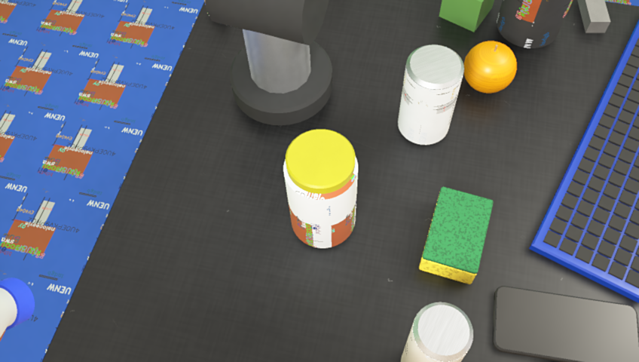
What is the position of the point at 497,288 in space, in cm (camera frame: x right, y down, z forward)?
(19.9, 12.0, 69.6)

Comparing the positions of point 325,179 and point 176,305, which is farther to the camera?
point 176,305

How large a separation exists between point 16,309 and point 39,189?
56.78 inches

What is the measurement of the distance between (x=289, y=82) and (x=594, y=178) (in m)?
0.39

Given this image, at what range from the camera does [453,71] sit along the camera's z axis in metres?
0.71

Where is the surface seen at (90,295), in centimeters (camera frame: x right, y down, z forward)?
(-26.2, 13.1, 71.3)

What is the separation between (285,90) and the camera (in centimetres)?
80.3

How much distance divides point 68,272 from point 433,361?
4.173 ft

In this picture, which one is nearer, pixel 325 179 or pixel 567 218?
pixel 325 179

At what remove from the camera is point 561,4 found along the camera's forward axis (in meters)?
0.80

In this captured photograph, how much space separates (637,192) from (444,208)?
0.24 meters

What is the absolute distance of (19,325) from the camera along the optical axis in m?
1.51

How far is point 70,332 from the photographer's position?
692 mm

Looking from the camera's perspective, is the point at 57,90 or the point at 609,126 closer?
the point at 609,126

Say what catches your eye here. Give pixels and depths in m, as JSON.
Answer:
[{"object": "phone", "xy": [564, 326], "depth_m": 0.672}, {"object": "sponge", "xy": [457, 235], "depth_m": 0.696}, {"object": "jar", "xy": [321, 187], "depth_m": 0.610}, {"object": "can", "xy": [429, 93], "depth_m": 0.707}]

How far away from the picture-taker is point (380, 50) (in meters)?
0.88

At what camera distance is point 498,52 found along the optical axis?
2.608 feet

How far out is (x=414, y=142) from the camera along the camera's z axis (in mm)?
799
